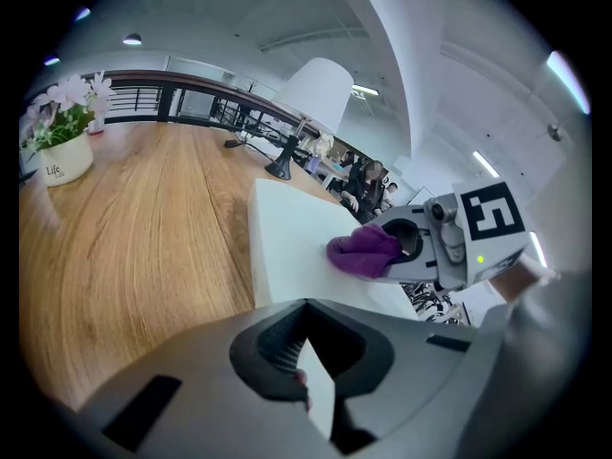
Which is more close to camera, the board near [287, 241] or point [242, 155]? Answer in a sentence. The board near [287, 241] is closer.
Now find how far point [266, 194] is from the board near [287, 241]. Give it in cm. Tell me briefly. Roughly 8.8 cm.
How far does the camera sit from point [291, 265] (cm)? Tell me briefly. Roughly 13.1 cm from the viewpoint.
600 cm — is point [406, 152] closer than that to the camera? Yes.
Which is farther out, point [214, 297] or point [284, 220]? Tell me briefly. Point [284, 220], by depth.
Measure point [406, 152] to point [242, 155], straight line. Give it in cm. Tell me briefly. Estimated: 428.8 cm.
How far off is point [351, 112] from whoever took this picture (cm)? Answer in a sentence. I'd estimate 330.2 cm.
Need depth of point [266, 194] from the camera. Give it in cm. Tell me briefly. Approximately 19.6 cm.
